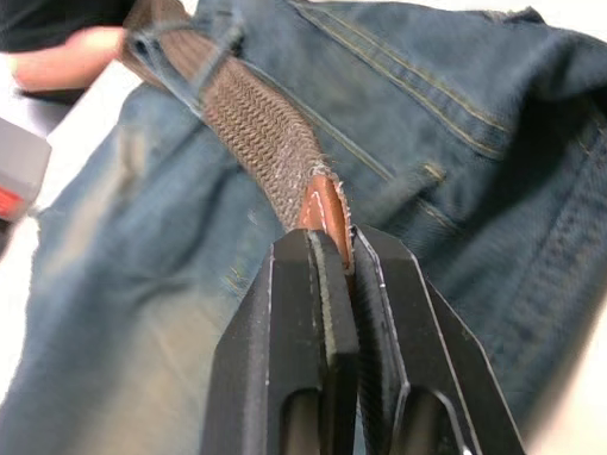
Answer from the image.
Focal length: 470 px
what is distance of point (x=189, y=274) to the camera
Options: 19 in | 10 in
10 in
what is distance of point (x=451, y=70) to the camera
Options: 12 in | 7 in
7 in
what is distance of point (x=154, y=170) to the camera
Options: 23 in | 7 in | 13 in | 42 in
13 in
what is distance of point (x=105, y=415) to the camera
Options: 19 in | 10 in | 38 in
10 in
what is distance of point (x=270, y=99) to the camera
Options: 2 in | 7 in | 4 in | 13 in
7 in
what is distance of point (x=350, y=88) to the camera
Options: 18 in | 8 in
8 in
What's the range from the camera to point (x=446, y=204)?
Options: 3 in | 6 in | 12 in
6 in
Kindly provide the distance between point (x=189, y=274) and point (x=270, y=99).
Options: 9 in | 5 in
5 in
